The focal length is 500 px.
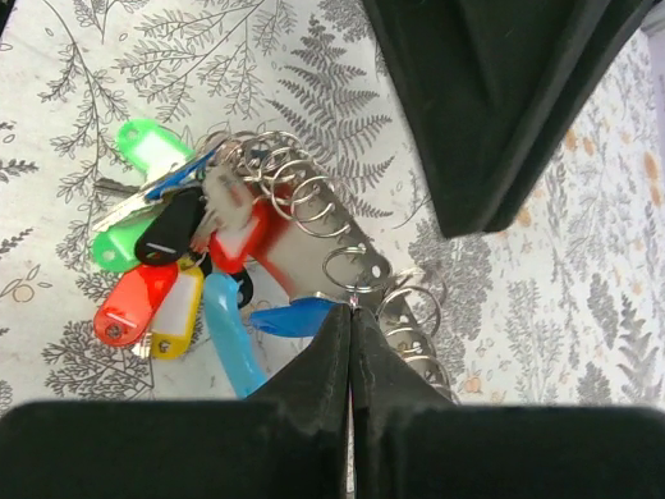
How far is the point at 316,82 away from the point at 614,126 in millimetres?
439

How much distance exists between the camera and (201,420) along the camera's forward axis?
0.034 meters

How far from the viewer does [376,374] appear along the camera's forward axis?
9.2 cm

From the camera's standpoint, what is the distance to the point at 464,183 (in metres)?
0.131

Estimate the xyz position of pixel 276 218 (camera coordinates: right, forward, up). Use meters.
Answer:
(-0.020, 0.181, 0.011)

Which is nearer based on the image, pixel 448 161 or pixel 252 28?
pixel 448 161

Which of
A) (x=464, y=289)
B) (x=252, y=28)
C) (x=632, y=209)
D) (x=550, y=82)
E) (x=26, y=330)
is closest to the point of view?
(x=550, y=82)

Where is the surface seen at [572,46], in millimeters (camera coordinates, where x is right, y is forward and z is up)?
(54, 111, 46)

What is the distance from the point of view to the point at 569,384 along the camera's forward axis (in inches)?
16.65

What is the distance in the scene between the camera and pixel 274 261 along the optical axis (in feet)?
0.598

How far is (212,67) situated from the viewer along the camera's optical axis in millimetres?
286

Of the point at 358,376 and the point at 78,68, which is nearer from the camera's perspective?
the point at 358,376

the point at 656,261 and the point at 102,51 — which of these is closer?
the point at 102,51

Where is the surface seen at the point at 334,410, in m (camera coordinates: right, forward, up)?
(0.000, 0.076, -0.024)

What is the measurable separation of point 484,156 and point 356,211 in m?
0.198

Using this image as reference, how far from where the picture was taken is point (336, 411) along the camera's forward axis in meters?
0.075

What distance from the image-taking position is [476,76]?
0.405ft

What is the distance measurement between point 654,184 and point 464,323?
0.432 meters

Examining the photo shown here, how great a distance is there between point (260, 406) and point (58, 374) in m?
0.212

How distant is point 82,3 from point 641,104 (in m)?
0.677

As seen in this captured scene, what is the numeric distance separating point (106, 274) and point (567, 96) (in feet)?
0.655

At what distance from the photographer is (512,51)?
118mm

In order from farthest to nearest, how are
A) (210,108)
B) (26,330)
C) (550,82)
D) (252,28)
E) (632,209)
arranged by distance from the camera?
(632,209) → (252,28) → (210,108) → (26,330) → (550,82)
